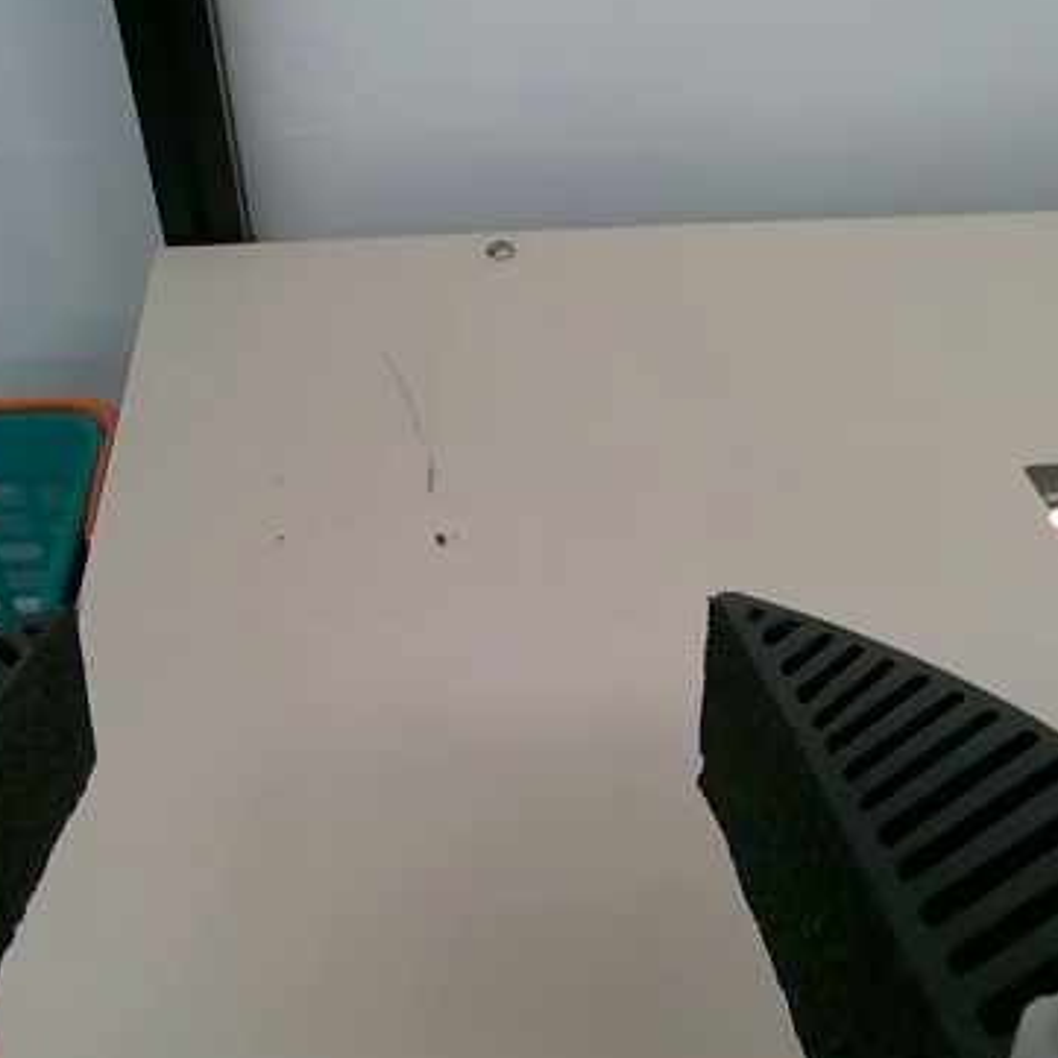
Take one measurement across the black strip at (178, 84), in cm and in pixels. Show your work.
Physical span ≈ 4.2 cm
Opposite edges: (133, 94), (222, 75)
Span in pixels = sqrt((222 - 133)^2 + (94 - 75)^2) = 91 px
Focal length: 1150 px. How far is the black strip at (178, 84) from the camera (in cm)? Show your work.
Depth = focal length * physical span / span in pixels = 1150 * 4.2 / 91 = 53.1 cm
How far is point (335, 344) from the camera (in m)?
0.501
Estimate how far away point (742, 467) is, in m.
0.447
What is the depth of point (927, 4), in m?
0.553
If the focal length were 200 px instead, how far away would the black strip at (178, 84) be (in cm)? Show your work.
Depth = focal length * physical span / span in pixels = 200 * 4.2 / 91 = 9.2 cm
